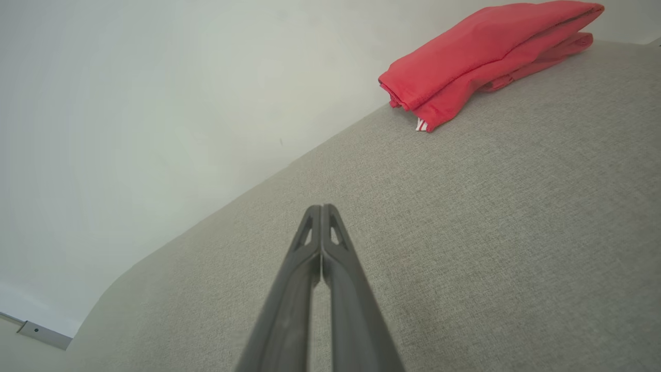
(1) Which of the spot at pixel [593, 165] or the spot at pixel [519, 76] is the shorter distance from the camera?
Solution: spot at pixel [593, 165]
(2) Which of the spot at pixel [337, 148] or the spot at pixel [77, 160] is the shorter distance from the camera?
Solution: spot at pixel [337, 148]
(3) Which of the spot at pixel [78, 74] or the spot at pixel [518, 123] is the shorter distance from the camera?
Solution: spot at pixel [518, 123]
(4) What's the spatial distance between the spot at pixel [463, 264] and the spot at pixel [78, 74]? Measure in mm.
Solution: 773
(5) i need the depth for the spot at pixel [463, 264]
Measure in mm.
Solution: 176
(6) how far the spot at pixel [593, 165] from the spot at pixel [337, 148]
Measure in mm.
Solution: 299
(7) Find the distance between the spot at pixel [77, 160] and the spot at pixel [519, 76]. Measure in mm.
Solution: 910
